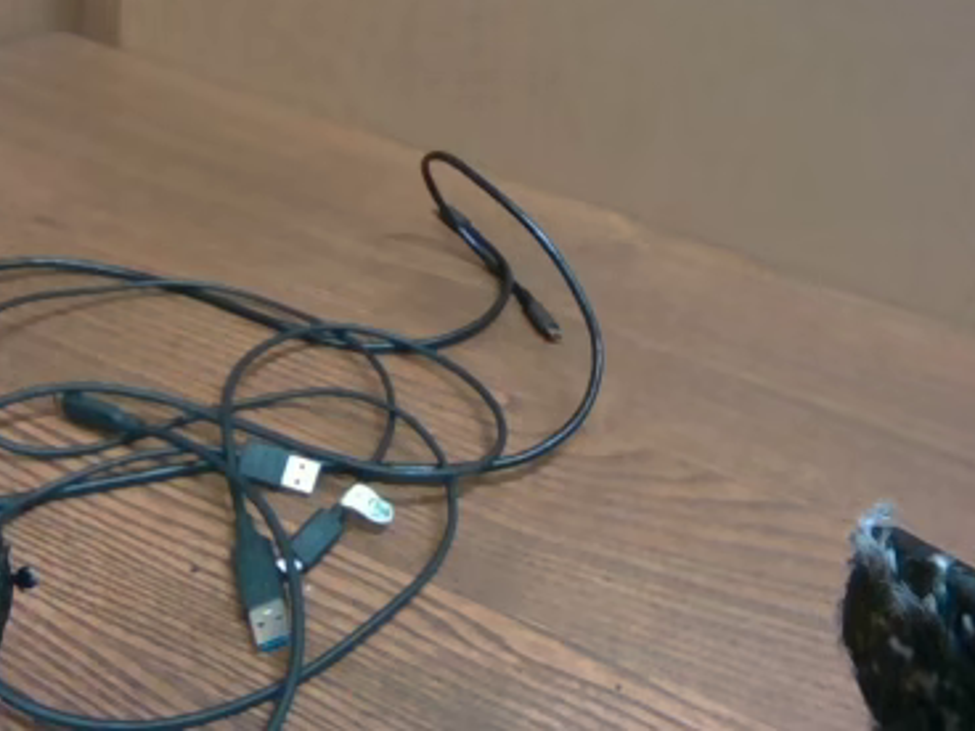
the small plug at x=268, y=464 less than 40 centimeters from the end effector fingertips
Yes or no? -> Yes.
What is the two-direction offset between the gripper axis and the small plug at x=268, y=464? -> 6.5 centimeters left; 14.6 centimeters down.
